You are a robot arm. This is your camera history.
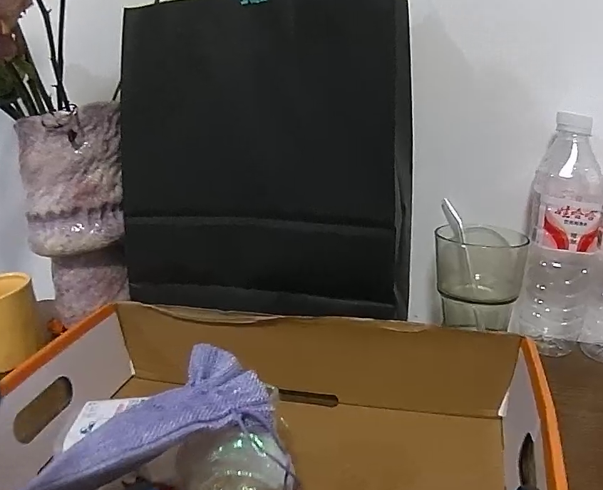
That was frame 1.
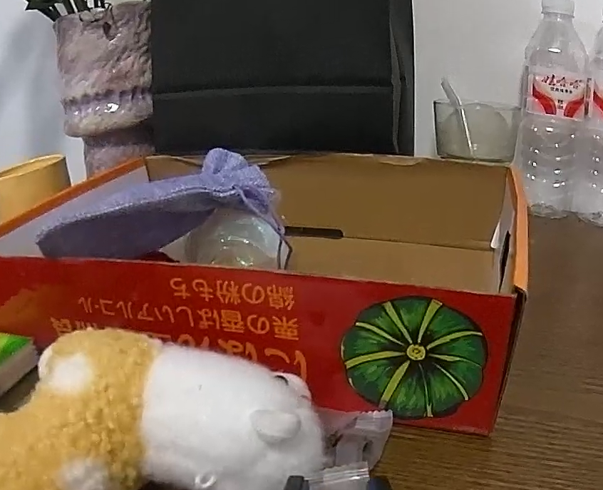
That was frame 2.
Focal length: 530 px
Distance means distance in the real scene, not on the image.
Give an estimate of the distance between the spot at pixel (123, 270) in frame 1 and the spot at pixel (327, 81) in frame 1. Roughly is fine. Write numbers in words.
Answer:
thirty centimetres
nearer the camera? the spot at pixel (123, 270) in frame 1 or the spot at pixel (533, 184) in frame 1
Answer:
the spot at pixel (533, 184) in frame 1
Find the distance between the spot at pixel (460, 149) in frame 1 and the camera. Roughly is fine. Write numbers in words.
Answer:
forty-nine centimetres
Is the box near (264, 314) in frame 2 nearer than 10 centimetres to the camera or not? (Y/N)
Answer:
N
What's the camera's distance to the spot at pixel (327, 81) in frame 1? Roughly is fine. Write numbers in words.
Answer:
thirty-nine centimetres
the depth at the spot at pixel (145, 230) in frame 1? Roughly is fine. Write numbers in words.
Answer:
forty-eight centimetres
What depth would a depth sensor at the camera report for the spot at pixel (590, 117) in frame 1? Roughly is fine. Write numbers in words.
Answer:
forty-four centimetres
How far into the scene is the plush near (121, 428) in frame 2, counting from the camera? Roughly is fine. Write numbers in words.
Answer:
seventeen centimetres
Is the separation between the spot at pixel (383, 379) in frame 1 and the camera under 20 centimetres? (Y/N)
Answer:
N
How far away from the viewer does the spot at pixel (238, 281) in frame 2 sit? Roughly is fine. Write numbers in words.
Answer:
twenty-two centimetres
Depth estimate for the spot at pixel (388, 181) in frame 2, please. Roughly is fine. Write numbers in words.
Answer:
forty-two centimetres
